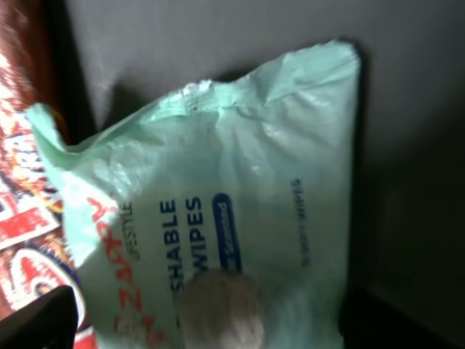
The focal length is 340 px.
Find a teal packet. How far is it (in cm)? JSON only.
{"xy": [206, 187], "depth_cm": 8.2}
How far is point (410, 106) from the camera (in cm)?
8.4
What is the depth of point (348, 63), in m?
0.080
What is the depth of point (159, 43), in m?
0.088
